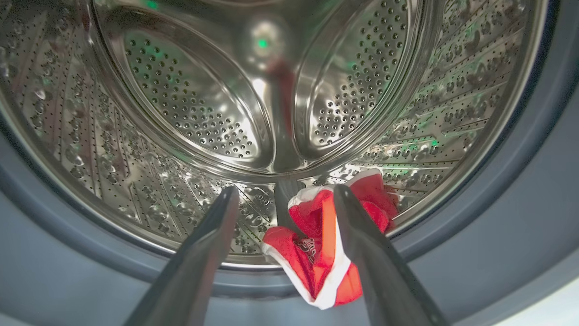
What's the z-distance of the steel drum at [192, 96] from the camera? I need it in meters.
It's roughly 0.406 meters from the lens.
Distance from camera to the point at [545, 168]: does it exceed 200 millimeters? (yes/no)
No.
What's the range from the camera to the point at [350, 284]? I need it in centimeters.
I'd estimate 17.0 centimeters.
